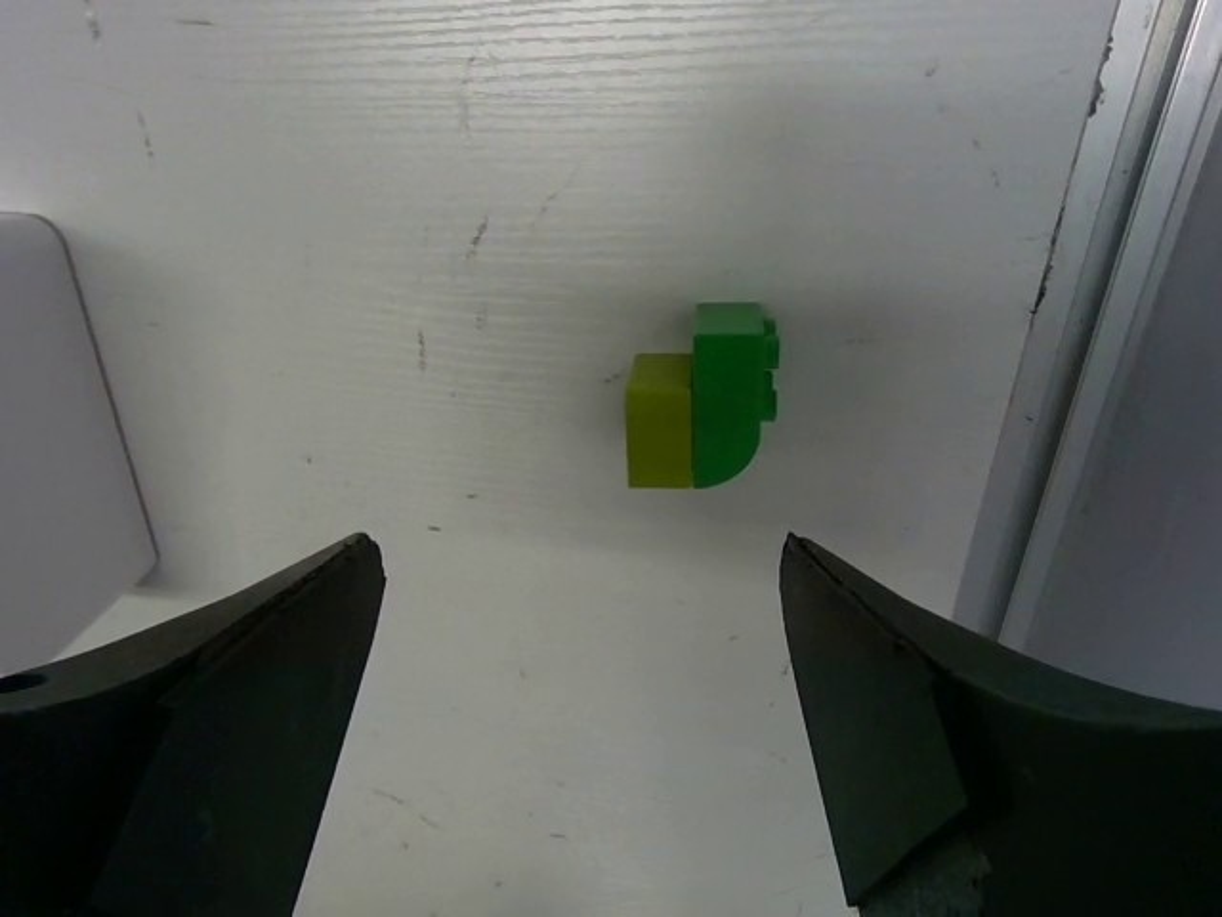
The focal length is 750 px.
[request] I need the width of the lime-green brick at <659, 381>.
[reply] approx. 19 millimetres
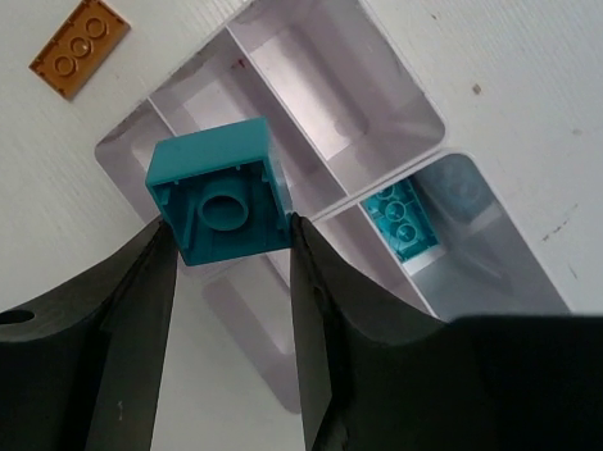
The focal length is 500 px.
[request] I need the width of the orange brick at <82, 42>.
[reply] approx. 36 millimetres
